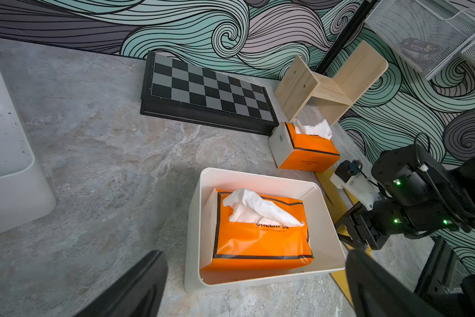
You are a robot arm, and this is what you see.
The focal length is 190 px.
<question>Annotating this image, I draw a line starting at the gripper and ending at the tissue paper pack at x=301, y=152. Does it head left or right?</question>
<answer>Right</answer>
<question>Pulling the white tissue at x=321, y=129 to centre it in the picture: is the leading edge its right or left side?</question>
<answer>Left</answer>
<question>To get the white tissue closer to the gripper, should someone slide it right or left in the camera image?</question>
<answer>Left</answer>
